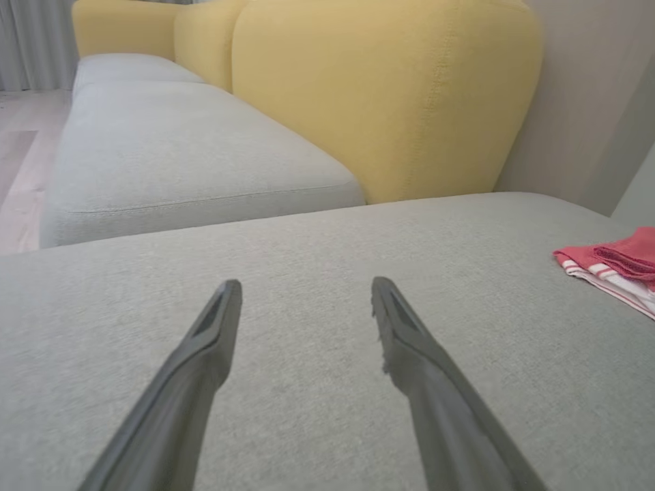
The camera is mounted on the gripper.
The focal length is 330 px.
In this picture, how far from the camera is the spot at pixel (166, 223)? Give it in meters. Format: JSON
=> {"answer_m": 0.491}
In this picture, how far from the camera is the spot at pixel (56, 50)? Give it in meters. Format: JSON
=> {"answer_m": 2.676}
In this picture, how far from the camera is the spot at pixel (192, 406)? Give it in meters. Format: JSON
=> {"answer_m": 0.066}
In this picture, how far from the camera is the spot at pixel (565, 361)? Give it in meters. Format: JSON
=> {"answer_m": 0.254}
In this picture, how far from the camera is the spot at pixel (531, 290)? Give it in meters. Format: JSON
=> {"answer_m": 0.325}
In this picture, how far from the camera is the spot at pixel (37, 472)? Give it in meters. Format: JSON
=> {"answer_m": 0.141}
